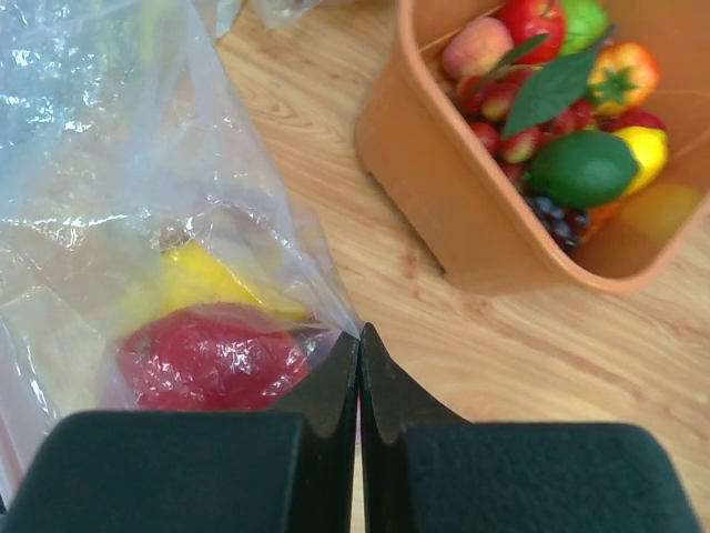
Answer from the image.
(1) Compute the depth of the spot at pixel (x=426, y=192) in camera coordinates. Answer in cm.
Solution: About 35.7 centimeters.
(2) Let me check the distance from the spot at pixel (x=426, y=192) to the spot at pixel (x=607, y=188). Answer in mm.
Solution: About 147 millimeters.
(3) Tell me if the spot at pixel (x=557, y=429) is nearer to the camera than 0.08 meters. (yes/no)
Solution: Yes.
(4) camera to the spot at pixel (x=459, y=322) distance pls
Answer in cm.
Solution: About 44.1 centimeters.
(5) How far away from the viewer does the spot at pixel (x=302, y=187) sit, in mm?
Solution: About 413 millimeters.
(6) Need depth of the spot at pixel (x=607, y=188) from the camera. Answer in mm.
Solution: About 349 millimeters.
